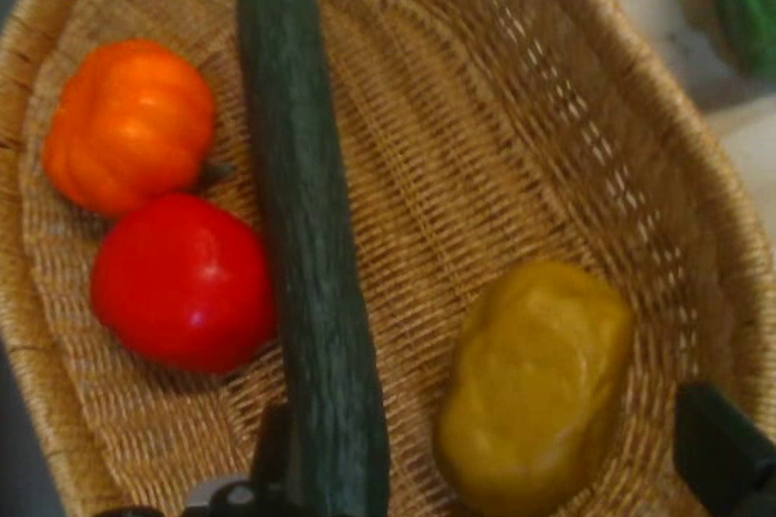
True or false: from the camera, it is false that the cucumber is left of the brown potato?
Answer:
false
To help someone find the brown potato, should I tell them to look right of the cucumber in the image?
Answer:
yes
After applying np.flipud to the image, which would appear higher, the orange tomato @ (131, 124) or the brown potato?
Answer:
the brown potato
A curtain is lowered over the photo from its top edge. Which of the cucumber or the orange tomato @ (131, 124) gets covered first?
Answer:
the orange tomato
